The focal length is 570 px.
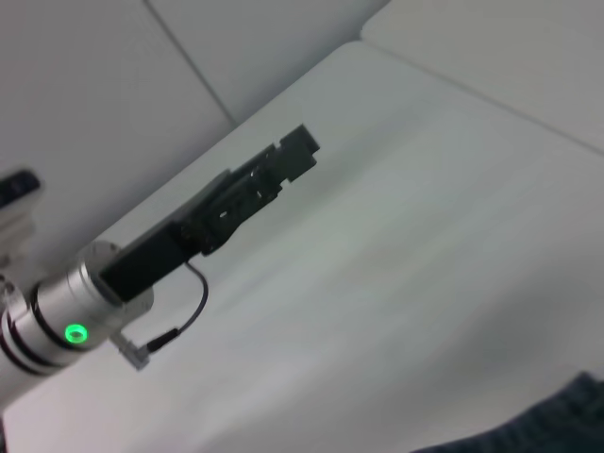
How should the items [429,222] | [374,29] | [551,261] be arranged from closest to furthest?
[551,261] → [429,222] → [374,29]

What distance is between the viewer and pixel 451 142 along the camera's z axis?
1.806 feet

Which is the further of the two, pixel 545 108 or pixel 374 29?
pixel 374 29

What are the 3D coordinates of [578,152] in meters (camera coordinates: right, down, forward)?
(0.223, -0.063, 0.478)

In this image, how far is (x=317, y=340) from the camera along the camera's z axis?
1.562ft

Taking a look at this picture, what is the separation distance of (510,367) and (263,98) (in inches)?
19.27

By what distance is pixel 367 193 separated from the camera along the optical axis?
0.558m

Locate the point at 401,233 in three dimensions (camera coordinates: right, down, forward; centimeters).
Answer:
(8.3, 0.5, 50.8)

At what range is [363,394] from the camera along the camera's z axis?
42.9 cm

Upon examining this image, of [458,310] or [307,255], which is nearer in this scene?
[458,310]

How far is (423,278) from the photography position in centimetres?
46.8

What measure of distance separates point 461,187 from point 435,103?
0.125m

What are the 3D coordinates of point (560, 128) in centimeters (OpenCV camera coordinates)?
(21.9, -8.6, 50.2)

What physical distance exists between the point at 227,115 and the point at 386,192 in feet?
0.935

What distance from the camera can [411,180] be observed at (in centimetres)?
54.3

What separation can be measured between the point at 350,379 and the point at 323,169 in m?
0.246

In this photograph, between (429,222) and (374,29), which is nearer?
(429,222)

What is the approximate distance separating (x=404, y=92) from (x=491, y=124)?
0.120 m

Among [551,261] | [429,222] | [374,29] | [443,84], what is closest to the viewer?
[551,261]

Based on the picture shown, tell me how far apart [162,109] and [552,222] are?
1.503 ft

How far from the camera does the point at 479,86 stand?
58.1 centimetres

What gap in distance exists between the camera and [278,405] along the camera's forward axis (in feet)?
1.493

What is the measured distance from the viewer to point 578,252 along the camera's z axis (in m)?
0.424
